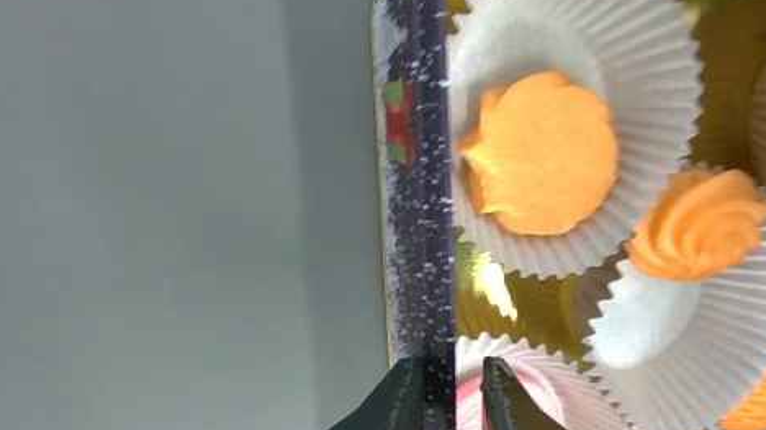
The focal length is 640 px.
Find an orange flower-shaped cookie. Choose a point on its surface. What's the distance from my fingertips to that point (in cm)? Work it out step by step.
Where the fingertips would meet: pixel (451, 374), depth ≈ 14.9 cm
Orange flower-shaped cookie: pixel (542, 147), depth ≈ 16.2 cm
Forward = object depth - fingertip depth = 16.2 - 14.9 = 1.3 cm
Right of the fingertips ≈ 2.3 cm
Down from the fingertips ≈ -5.6 cm
Straight-line distance = √(forward² + right² + down²) = √(1.3² + 2.3² + (-5.6)²) = 6.2 cm
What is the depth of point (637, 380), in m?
0.19
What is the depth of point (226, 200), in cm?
16.6
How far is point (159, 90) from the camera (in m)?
0.15
